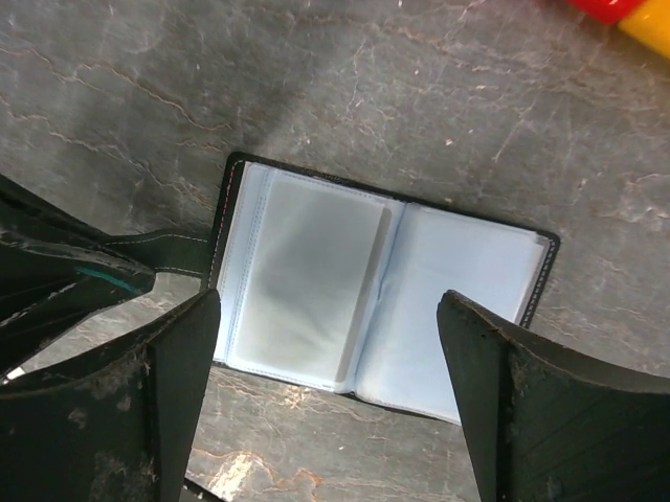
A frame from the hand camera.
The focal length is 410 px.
Input: What is the true 3D distance from the small black bifold card holder at <377, 303> to pixel <647, 305>? (in cm) Round it. Format: JSON
Output: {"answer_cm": 14}
Input: Which is farther from the spot the photo was taken from, pixel <99, 416> or pixel <522, 77>? Format: JSON
Output: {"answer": "pixel <522, 77>"}
Input: Calculate the distance from pixel <99, 416> to pixel <643, 272>. (in cm) Round it. Format: JSON
Output: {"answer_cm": 23}
